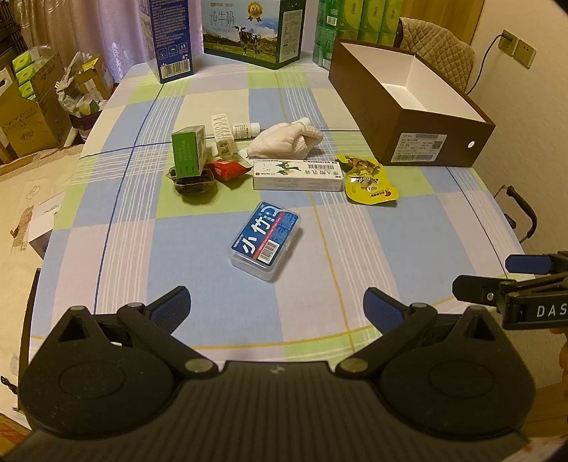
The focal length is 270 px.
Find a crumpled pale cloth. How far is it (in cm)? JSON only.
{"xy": [284, 141], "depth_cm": 37.0}
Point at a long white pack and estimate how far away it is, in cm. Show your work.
Position in the image: (298, 174)
Edge pixels: (252, 174), (343, 176)
Apparent span = √((343 − 252)² + (176 − 174)²) = 91 px
Physical span ≈ 12.8 cm
Distance from the camera = focal length × physical span ÷ apparent span = 270 × 12.8 ÷ 91 = 38.0 cm
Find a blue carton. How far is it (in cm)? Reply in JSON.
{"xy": [170, 38], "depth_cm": 47.7}
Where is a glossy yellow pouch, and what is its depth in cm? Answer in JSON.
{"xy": [369, 177], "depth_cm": 38.0}
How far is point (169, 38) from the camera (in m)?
0.475
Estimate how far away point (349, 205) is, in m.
0.370
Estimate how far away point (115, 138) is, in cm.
43.9
